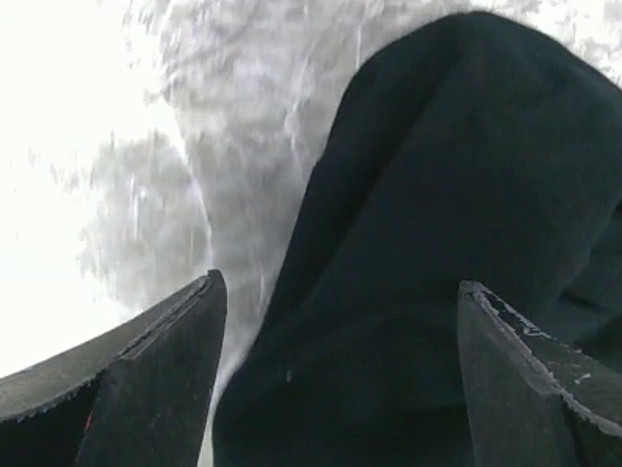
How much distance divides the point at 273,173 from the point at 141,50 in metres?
0.05

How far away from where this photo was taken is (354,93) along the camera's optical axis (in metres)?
0.19

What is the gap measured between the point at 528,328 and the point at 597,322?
0.11 m

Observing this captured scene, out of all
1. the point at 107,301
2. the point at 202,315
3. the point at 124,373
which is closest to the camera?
the point at 124,373

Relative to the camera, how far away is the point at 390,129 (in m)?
0.19

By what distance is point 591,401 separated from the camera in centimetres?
7.6

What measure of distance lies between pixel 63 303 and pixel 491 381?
0.443 ft

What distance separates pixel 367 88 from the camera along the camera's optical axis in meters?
0.19

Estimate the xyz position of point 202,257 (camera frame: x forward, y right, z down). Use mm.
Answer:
(198, -34, 8)

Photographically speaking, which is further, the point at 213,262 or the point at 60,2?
the point at 213,262

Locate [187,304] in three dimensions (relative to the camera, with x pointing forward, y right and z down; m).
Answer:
(0.126, -0.024, 0.014)

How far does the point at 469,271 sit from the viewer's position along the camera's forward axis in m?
0.18

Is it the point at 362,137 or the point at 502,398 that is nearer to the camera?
the point at 502,398

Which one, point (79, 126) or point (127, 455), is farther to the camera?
point (79, 126)

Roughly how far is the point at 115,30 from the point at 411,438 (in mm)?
152

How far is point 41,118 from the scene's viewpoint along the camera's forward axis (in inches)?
7.02

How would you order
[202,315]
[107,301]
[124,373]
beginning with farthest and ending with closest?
1. [107,301]
2. [202,315]
3. [124,373]

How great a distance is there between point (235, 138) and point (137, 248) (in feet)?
0.15

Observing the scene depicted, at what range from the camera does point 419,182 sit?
182 millimetres

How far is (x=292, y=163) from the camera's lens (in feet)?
0.64

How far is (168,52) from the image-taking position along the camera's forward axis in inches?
7.11

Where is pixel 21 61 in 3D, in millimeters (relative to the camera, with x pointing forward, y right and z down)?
(174, -79, -47)

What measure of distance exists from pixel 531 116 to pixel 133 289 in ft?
0.44
